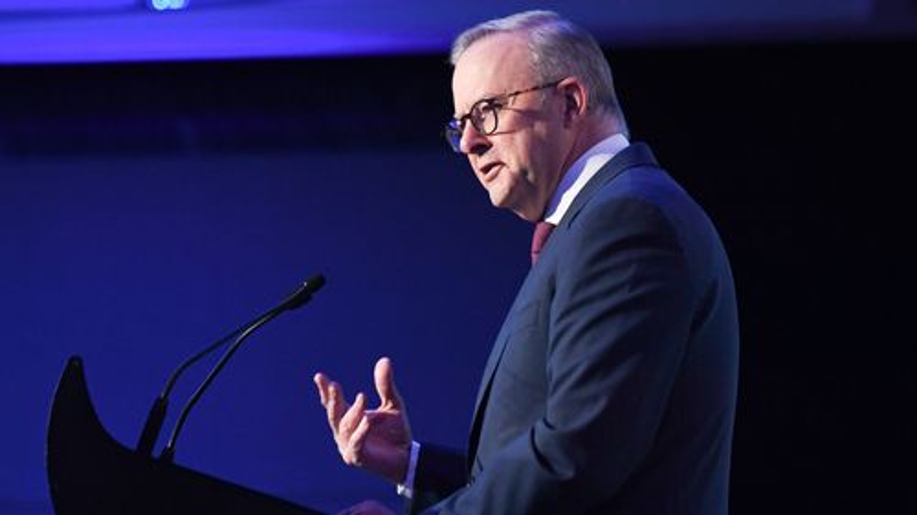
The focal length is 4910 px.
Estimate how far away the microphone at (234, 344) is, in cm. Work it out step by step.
Edges: (320, 273), (160, 456)
Actual size across the view ~ 29.5 cm
Size in pixels = sqrt((320 - 160)**2 + (456 - 273)**2) = 243 px
Depth = focal length * actual size / size in pixels = 4910 * 29.5 / 243 = 596.1 cm
